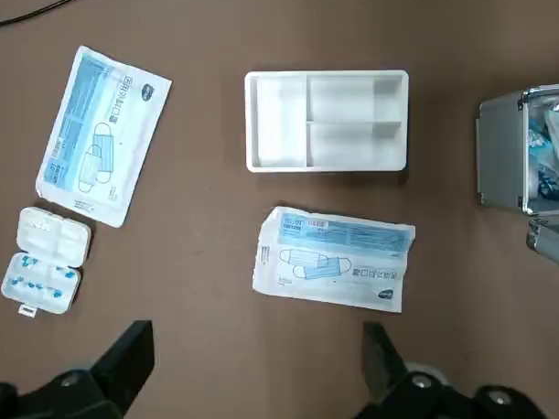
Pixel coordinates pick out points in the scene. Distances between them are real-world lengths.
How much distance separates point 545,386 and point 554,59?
53.4 cm

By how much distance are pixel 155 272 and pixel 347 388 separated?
0.378 m

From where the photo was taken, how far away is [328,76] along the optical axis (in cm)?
52.7

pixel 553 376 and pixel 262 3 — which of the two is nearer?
pixel 262 3

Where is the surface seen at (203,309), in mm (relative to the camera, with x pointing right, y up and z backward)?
(-126, -166, -586)

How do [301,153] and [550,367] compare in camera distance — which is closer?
[301,153]

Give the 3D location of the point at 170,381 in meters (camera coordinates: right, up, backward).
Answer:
(-0.186, -0.296, -0.601)

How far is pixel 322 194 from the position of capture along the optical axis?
1.848 feet

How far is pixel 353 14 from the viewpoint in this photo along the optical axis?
532mm

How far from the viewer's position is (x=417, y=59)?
539mm

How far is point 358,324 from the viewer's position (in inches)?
23.12

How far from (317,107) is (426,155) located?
188mm

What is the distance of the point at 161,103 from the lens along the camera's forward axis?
0.544 metres

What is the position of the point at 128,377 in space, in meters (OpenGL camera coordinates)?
(-0.051, -0.056, -0.118)

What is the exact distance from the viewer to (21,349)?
23.44 inches

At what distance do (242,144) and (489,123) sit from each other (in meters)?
0.363

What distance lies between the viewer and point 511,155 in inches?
18.09

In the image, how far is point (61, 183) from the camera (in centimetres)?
55.4

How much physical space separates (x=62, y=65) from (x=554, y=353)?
92.4cm

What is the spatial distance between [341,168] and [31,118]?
48.9cm

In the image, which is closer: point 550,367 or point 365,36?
point 365,36
